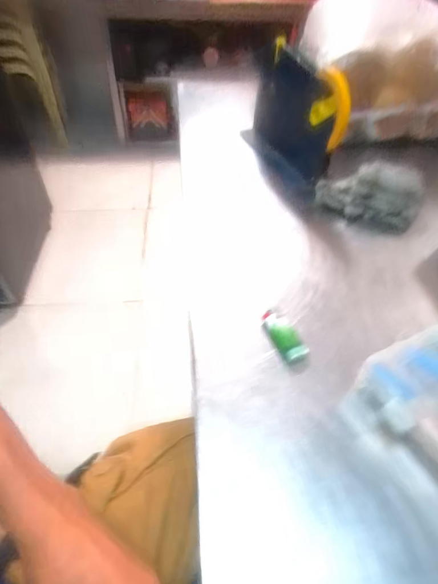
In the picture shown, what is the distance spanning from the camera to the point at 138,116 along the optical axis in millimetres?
1619

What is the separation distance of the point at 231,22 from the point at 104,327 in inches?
53.35

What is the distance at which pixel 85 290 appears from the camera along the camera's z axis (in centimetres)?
187.1

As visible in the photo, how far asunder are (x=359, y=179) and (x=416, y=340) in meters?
0.250

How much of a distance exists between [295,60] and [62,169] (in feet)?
4.706

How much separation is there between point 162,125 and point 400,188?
1.395m

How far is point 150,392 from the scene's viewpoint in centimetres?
184.6

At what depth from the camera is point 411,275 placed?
417 millimetres

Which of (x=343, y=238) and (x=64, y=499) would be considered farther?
(x=343, y=238)

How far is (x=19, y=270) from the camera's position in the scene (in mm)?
1663

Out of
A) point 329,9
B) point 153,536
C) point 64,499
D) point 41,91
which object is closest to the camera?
point 64,499

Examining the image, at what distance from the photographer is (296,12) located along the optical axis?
3.702 feet

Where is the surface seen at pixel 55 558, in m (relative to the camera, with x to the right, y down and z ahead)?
(-0.107, 0.175, 0.235)

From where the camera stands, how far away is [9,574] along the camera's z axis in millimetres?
332

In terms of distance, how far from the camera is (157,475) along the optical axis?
437 millimetres

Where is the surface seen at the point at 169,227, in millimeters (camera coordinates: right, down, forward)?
(-239, -310, 1719)

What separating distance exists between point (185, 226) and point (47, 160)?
0.734 m

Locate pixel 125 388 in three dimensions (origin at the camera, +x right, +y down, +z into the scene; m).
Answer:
(-0.485, 0.500, 1.853)

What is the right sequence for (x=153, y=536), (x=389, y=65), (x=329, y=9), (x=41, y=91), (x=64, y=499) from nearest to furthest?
(x=64, y=499) → (x=153, y=536) → (x=389, y=65) → (x=329, y=9) → (x=41, y=91)

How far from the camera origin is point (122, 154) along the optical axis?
2032 mm

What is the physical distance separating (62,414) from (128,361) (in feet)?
1.381

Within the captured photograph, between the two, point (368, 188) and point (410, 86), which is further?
point (410, 86)

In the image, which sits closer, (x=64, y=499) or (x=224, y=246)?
(x=64, y=499)
